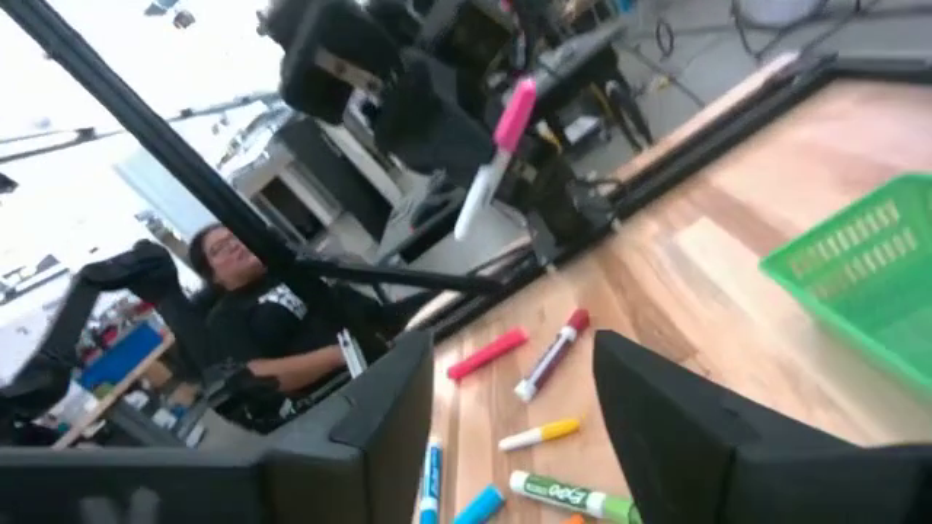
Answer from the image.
If a curtain were drawn across the photo starting from the right edge, would the green bin seen at (x=852, y=268) be hidden before the centre is?
A. yes
B. no
A
Taking the gripper as zero, is the yellow cap seen at (x=564, y=427)'s sideways error toward the camera's right or left?
A. right
B. left
A
In pixel coordinates where y counts downward from the top row, which of the yellow cap seen at (x=564, y=427) or the pink-capped marker seen at (x=516, y=117) has the smaller y value?
A. the pink-capped marker
B. the yellow cap
A
If a depth cutoff kept only the closer of the yellow cap seen at (x=564, y=427) and the pink-capped marker seen at (x=516, y=117), would the yellow cap seen at (x=564, y=427) be cut out?
A. no
B. yes
B
Pulling a blind down over this picture from the top, which disappears first: the pink-capped marker seen at (x=516, y=117) or the yellow cap seen at (x=564, y=427)?
A. the pink-capped marker
B. the yellow cap
A
